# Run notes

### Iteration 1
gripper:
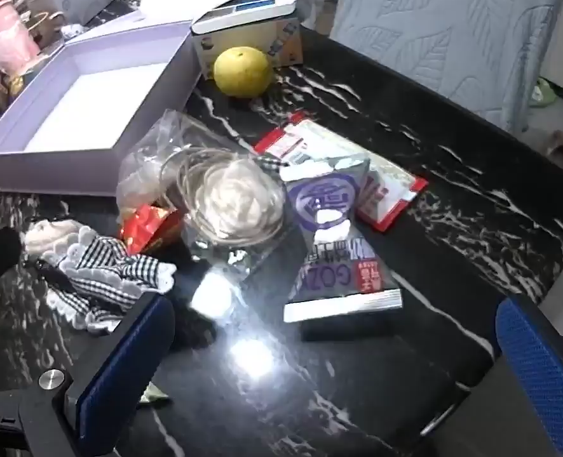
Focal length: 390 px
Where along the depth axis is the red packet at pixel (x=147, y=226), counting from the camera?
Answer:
25.7 cm.
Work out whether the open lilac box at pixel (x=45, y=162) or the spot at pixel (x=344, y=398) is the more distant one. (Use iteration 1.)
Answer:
The open lilac box at pixel (x=45, y=162).

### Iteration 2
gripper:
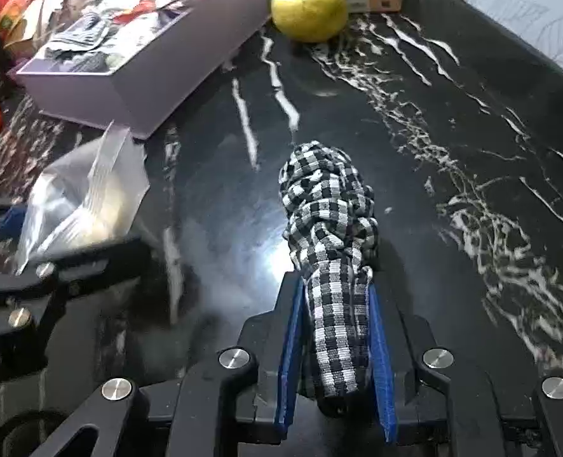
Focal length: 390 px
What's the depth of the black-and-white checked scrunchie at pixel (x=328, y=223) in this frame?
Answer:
12.1 cm.
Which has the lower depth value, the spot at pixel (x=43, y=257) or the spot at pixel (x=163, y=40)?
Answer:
The spot at pixel (x=43, y=257).
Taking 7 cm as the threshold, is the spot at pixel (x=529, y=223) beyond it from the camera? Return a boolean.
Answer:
True
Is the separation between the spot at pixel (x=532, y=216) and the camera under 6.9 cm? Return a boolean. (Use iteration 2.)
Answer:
False
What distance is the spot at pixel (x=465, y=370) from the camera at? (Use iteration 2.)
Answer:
7.3 cm.
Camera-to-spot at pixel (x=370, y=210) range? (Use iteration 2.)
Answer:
13.7 cm.
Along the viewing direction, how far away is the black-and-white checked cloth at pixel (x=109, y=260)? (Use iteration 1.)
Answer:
24.4 cm.
